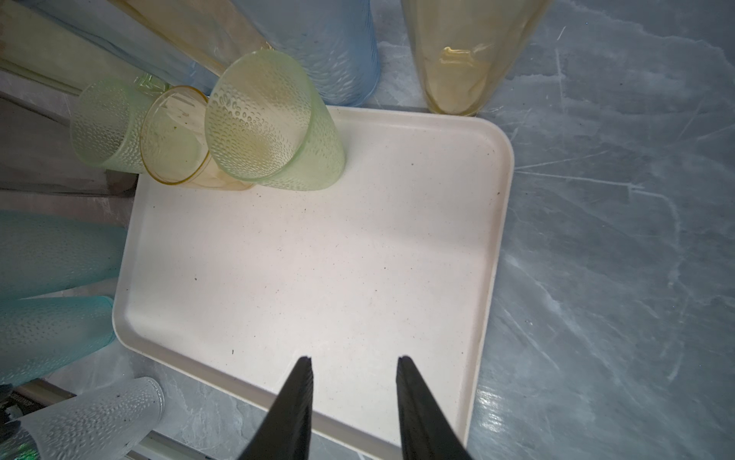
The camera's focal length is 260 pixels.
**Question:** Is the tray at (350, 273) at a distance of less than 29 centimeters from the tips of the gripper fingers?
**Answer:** yes

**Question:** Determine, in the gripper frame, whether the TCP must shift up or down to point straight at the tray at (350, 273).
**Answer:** down

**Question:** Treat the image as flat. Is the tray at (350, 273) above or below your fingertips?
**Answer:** above

